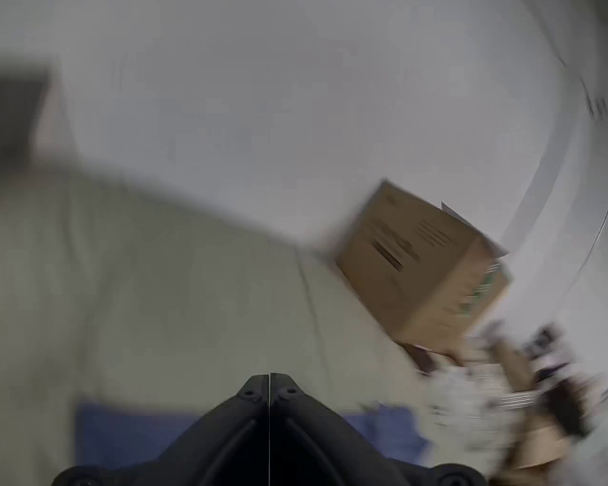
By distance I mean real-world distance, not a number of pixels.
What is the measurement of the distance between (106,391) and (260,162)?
3.224 ft

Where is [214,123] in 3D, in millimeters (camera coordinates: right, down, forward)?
(-323, -462, 923)

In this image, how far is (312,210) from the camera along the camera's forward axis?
1.268 m

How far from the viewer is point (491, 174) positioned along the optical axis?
1564mm

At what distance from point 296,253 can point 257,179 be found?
1.141 feet

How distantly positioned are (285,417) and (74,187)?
0.795 meters

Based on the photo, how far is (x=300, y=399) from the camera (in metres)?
0.080

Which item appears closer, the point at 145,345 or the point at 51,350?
the point at 51,350

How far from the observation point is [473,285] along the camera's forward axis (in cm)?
96.7

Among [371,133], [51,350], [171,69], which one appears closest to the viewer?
[51,350]

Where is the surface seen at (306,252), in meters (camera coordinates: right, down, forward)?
(0.013, 0.042, 1.158)

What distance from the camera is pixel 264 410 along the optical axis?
77 mm

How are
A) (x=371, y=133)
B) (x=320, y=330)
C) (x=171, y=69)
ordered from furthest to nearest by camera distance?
(x=371, y=133) → (x=171, y=69) → (x=320, y=330)

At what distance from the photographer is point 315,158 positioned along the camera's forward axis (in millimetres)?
1140

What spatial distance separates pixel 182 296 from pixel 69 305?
0.215 meters

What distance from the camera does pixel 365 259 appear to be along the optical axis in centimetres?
119.1

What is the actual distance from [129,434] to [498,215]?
2429 millimetres

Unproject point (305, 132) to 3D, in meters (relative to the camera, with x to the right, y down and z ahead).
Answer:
(0.015, -0.459, 1.068)

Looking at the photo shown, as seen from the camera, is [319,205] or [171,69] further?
[319,205]

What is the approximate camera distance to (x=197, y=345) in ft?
1.273

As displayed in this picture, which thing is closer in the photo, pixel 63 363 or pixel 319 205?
pixel 63 363

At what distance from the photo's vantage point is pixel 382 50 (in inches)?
38.58

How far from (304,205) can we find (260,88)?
1.804 ft
